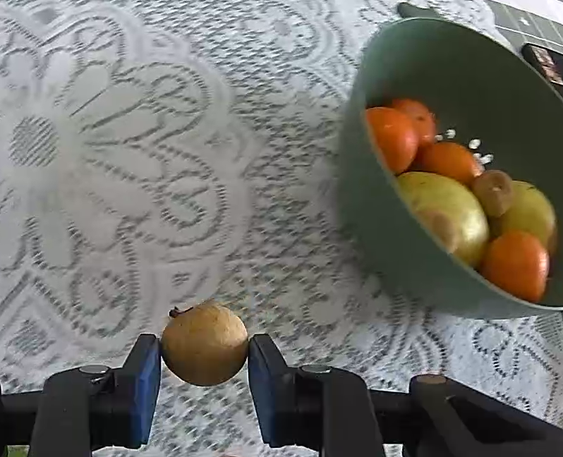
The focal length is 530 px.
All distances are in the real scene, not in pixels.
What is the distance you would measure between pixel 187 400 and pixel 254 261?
86 millimetres

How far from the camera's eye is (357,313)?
0.299 m

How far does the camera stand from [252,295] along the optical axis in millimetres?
283

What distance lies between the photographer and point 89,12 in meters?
0.334

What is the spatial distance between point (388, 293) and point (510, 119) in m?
0.170

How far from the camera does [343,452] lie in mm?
77

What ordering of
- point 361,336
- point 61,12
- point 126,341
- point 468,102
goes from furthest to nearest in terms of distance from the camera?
point 468,102 > point 61,12 > point 361,336 > point 126,341

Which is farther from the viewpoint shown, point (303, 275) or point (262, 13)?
point (262, 13)

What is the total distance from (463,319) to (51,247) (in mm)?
253

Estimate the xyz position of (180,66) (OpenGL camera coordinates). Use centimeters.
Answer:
(-6.6, 10.9, -33.7)

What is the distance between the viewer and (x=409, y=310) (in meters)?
0.313

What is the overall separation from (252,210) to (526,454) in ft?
0.810

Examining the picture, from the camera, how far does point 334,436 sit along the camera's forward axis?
83 mm

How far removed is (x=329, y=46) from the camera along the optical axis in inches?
15.68

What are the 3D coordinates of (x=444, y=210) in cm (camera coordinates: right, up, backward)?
(8.7, 0.9, -27.2)

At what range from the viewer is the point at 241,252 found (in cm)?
29.1

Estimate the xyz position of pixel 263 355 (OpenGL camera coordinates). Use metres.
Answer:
(-0.004, -0.033, -0.133)

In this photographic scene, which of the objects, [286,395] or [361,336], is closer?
[286,395]

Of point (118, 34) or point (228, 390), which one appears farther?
point (118, 34)

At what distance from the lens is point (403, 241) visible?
0.831 ft

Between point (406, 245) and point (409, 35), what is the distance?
5.70 inches

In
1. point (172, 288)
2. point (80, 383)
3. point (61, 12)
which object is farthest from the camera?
point (61, 12)

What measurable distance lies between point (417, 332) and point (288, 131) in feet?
0.496
